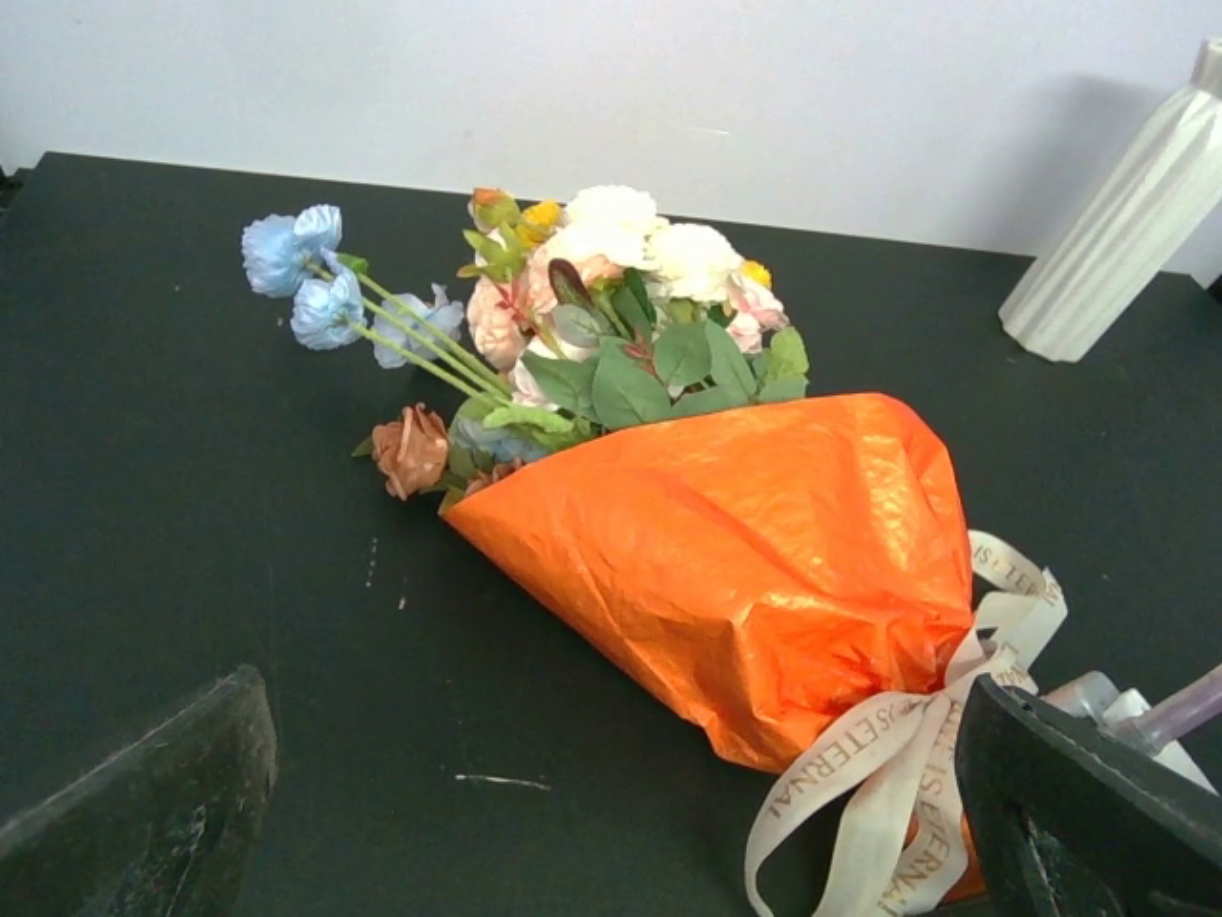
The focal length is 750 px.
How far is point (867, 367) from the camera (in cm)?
58.4
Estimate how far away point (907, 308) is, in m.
0.653
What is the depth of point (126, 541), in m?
0.368
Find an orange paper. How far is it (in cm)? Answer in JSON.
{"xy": [766, 558], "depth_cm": 32.6}
